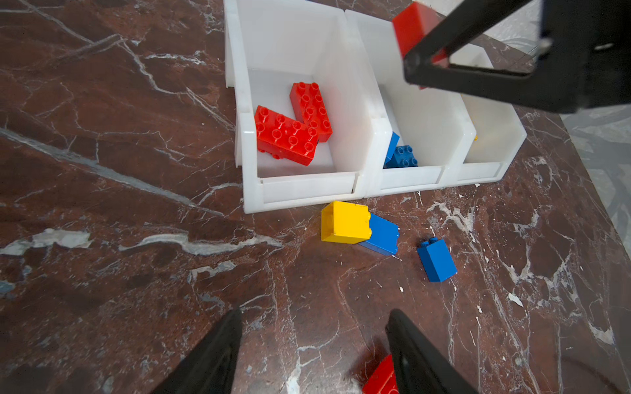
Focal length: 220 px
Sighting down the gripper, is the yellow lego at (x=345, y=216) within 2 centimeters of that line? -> Nope.
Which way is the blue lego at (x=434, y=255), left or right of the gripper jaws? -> right
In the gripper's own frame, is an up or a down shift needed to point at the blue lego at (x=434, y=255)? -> down
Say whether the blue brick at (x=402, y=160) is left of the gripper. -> Nope.
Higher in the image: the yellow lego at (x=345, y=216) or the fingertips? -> The yellow lego at (x=345, y=216).
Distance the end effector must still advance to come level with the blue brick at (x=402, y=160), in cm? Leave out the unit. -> 19.9
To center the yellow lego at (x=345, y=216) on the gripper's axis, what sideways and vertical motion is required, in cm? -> 3.1 right and 2.4 down
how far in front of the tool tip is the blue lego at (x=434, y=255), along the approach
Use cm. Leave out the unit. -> 13.7
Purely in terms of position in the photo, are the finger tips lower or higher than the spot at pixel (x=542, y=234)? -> Lower.
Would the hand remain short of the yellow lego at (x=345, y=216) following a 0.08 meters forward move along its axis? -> Yep.
